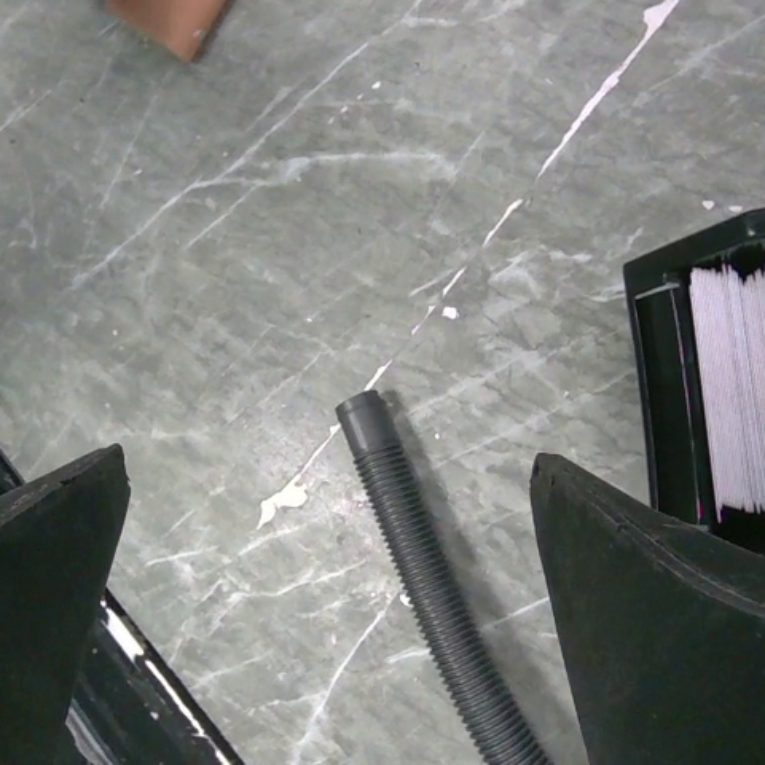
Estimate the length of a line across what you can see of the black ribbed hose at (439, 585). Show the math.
Actual span ≈ 2.5 cm
Edges: (409, 599), (458, 577)
Span in pixels = sqrt((458 - 409)^2 + (599 - 577)^2) = 54 px
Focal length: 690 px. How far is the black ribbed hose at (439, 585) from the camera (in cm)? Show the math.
Depth = focal length * actual span / span in pixels = 690 * 2.5 / 54 = 31.9 cm
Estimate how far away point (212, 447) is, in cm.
39.0
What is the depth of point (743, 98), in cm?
29.3
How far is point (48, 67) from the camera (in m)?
0.46
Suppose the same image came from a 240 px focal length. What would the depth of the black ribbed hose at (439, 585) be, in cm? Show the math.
Depth = focal length * actual span / span in pixels = 240 * 2.5 / 54 = 11.1 cm
